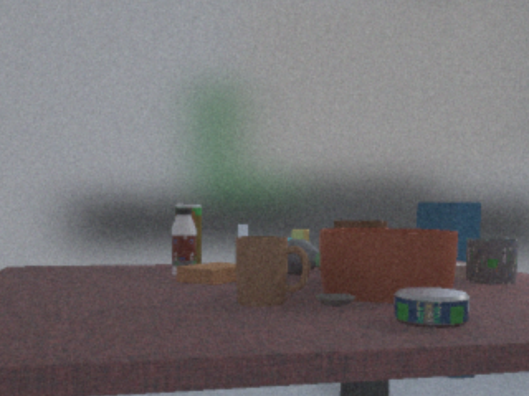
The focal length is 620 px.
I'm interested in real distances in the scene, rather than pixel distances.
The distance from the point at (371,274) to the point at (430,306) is 17.9 cm.
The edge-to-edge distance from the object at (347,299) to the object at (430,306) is 8.6 cm.
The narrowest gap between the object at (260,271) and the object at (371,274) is 6.9 cm.
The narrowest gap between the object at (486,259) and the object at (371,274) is 12.4 cm.
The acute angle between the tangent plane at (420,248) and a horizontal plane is 89 deg.
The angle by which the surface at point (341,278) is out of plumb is 6 deg.
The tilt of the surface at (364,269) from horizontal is 86 deg.
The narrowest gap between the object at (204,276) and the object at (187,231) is 5.1 cm.
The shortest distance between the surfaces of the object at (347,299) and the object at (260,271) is 2.2 cm.
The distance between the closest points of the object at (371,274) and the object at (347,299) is 1.6 cm.
